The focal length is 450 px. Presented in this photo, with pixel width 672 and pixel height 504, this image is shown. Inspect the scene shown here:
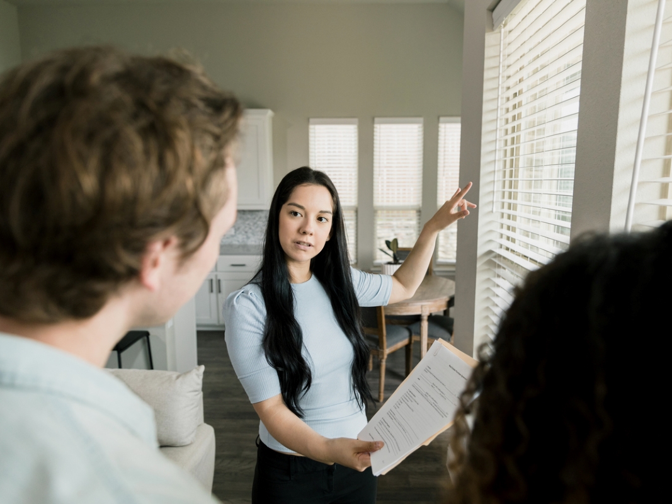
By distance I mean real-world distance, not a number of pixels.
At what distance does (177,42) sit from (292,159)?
6.19ft

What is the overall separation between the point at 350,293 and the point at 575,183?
2.68ft

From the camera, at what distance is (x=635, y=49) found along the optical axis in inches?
33.4

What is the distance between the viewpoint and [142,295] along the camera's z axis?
575 mm

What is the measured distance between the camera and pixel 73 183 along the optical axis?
1.47 ft

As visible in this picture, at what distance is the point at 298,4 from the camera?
5.29m

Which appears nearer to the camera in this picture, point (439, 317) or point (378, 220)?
point (439, 317)

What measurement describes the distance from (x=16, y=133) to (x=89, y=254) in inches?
5.3

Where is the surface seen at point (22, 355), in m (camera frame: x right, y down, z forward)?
(-0.32, 0.11, 0.47)

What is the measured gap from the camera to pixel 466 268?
2065 millimetres

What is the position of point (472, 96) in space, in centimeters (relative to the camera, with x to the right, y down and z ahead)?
(60, -68, 197)

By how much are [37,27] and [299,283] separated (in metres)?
5.89

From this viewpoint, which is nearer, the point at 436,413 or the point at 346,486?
the point at 436,413

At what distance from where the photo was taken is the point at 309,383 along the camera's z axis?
1.45 metres

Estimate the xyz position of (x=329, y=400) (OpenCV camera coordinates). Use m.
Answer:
(-0.02, 0.49, 1.49)

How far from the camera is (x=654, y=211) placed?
2.98ft

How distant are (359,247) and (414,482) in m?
3.35

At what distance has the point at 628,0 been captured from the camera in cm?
83

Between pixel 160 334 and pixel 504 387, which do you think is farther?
pixel 160 334

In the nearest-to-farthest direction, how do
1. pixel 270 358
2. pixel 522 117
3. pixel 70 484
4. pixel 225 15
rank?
pixel 70 484 < pixel 270 358 < pixel 522 117 < pixel 225 15

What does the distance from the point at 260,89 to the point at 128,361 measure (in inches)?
140

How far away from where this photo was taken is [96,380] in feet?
1.65

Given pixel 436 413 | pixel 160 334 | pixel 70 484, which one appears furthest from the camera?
pixel 160 334
